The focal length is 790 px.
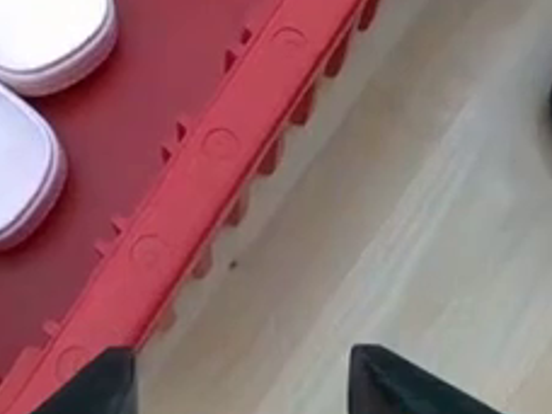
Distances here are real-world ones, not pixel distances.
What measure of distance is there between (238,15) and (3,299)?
19.2 cm

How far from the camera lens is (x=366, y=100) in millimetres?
419

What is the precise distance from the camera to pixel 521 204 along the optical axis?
40.2 cm

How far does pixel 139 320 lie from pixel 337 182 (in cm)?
23.4

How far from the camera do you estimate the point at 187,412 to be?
369 millimetres

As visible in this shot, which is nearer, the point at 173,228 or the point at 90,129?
the point at 173,228

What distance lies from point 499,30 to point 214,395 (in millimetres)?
241

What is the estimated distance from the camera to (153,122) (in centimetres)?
40.4

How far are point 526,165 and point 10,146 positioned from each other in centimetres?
25.4

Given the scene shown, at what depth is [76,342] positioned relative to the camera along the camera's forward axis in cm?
18.0

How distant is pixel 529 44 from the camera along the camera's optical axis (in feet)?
1.406

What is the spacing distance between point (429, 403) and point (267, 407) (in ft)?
0.963

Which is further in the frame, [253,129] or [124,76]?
[124,76]

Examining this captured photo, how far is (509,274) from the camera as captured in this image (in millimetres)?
391

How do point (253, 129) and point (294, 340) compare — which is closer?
point (253, 129)

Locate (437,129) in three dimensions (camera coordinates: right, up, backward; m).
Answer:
(0.080, 0.039, -0.414)

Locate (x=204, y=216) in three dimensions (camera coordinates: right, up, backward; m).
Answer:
(-0.018, -0.002, -0.191)

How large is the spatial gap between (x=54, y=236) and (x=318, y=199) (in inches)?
5.28

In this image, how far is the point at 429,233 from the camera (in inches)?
15.63

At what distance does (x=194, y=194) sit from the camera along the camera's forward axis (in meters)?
0.192

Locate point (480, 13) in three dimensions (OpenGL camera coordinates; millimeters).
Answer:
(106, 102, -434)
